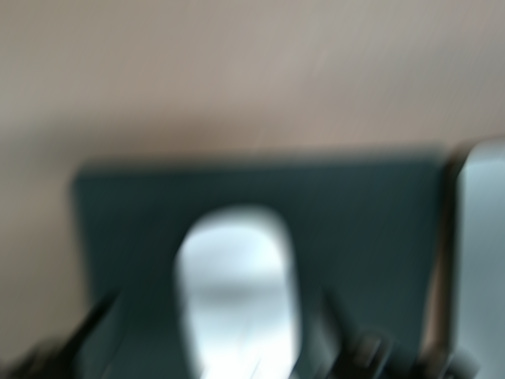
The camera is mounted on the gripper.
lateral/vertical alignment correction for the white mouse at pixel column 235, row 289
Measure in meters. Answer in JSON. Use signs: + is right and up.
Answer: {"right_m": 0.008, "up_m": 0.004}
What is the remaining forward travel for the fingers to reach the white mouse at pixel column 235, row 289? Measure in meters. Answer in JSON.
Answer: {"estimate_m": 0.007}
